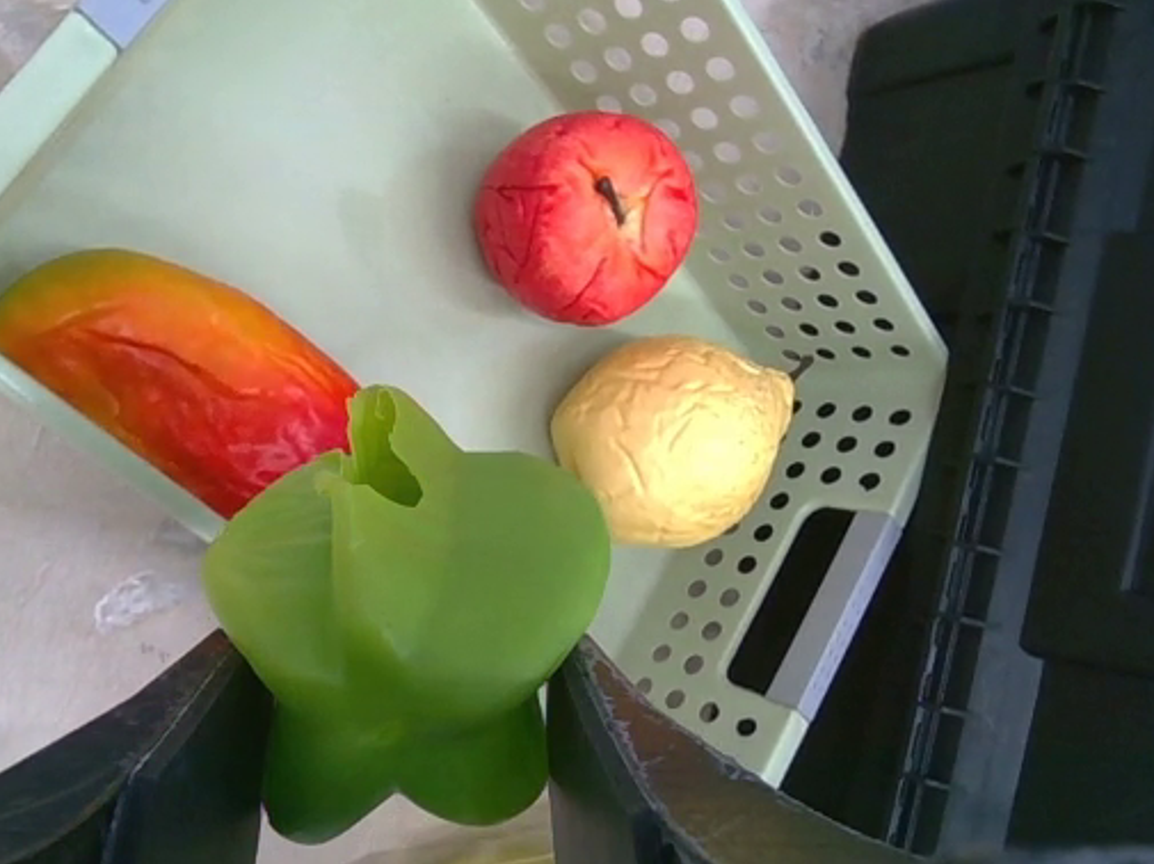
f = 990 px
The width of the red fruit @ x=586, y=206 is 65 millimetres.
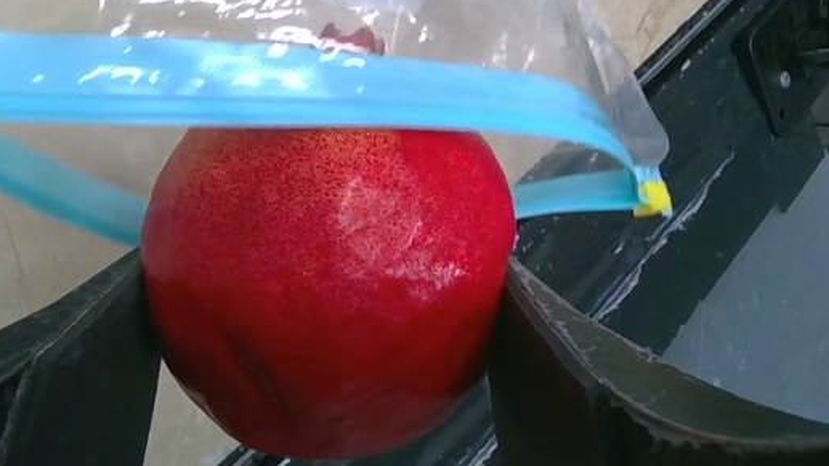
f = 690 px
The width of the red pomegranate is 60 millimetres.
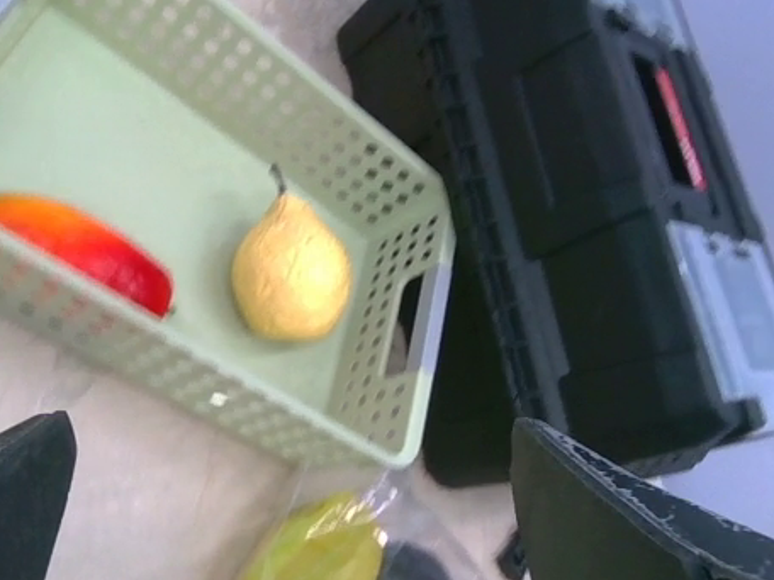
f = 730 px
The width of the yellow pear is 70 millimetres.
